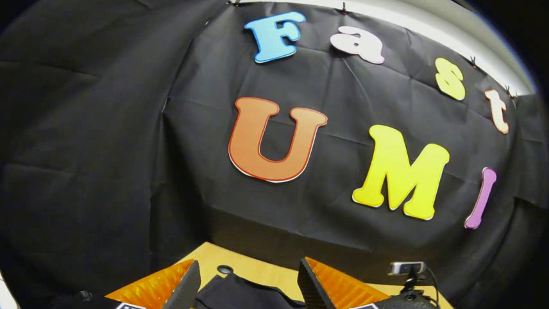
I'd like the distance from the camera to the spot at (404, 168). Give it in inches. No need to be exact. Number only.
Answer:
22
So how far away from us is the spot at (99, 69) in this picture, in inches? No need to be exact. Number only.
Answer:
15
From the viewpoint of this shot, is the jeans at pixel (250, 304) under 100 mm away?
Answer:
no
